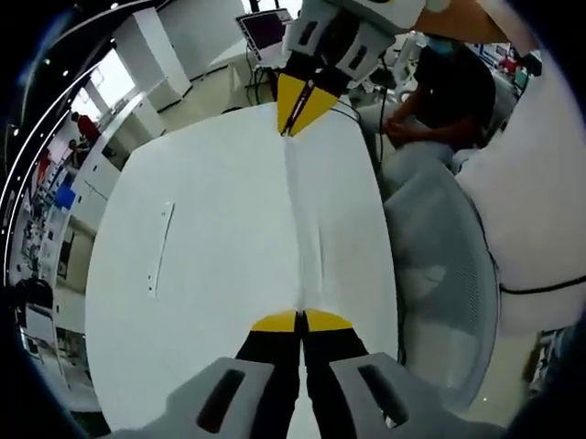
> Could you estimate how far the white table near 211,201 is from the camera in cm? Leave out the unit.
48.7
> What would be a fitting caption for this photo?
Robot grippers with yellow tips work over a white table in a busy lab.
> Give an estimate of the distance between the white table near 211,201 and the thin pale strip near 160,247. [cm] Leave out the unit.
20.6
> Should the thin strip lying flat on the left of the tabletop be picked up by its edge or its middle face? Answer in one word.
Edge
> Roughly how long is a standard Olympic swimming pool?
A standard Olympic swimming pool is 50 metres long.
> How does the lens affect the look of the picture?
The wide-angle fisheye lens curves the scene and leaves the corners dark.
